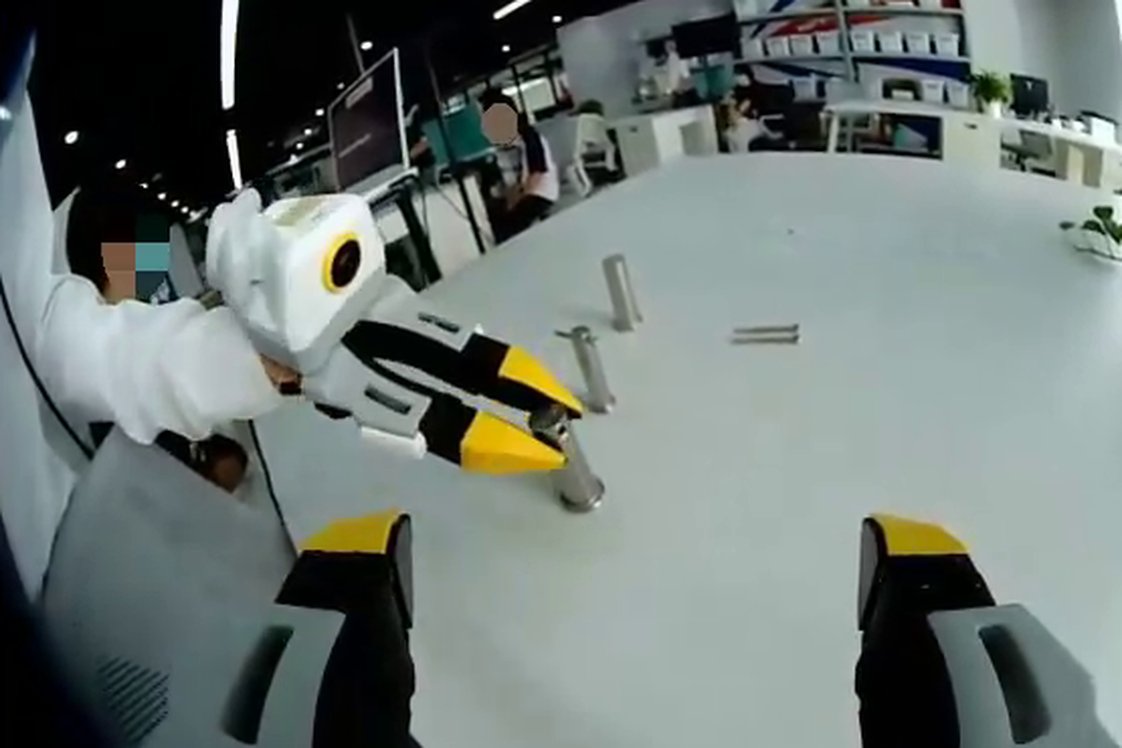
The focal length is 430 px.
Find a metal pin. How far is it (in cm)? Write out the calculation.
Position in the image: (625, 312)
Edge pixels: (612, 258), (630, 330)
Size in the image = sqrt((630 - 612)**2 + (330 - 258)**2) = 74 px
Real size ~ 6.7 cm
Distance from the camera = focal length * real size / size in the image = 430 * 6.7 / 74 = 38.9 cm
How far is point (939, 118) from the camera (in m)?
1.814
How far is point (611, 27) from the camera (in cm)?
452.8
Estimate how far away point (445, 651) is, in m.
0.155
